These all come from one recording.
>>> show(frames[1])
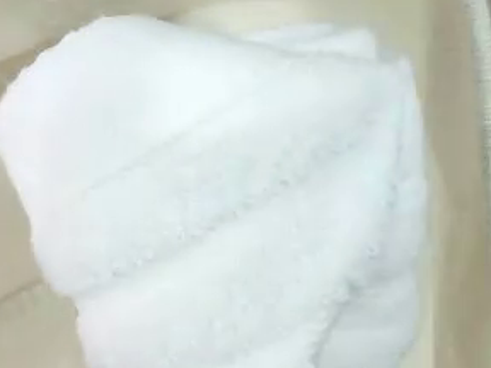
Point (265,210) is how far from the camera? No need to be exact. 4 inches
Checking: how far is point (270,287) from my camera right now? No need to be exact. 4 inches
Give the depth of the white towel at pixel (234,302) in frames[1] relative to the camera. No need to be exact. 4 inches
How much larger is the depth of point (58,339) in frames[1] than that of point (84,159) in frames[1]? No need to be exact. 8 inches
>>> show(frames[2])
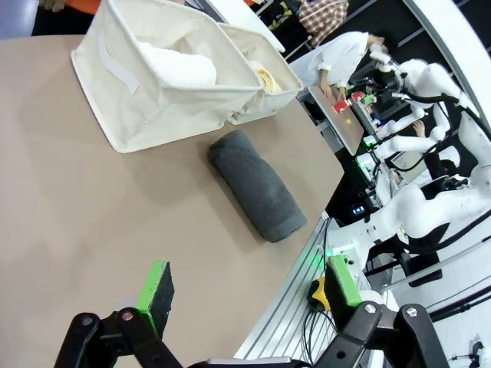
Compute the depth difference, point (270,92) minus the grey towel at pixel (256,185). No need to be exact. 5 inches
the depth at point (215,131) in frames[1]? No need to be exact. 4 inches
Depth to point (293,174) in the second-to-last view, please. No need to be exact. 4 inches
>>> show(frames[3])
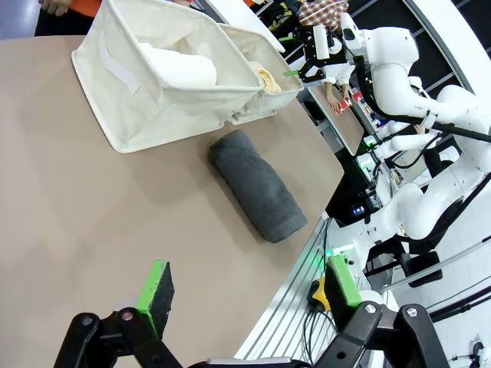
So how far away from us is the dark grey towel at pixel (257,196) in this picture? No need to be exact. 18 inches
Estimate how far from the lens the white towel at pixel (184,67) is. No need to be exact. 18 inches
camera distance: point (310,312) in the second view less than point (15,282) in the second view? no
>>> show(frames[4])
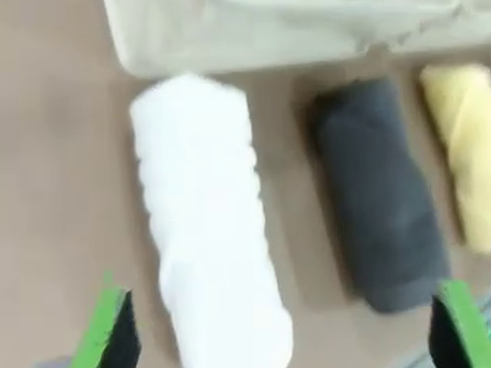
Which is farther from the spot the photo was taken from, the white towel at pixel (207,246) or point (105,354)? the white towel at pixel (207,246)
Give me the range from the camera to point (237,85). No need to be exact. 18 inches
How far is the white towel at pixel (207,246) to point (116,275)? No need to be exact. 3 inches
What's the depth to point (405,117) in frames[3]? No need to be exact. 23 inches
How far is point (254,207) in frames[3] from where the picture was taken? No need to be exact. 19 inches
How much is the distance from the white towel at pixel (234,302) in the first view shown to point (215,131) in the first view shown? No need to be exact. 1 inch
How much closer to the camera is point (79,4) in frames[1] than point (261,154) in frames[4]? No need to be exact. 9 inches
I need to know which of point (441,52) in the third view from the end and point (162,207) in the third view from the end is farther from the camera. point (441,52) in the third view from the end
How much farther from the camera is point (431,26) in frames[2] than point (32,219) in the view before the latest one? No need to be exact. 103 inches
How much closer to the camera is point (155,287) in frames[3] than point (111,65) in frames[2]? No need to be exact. 9 inches
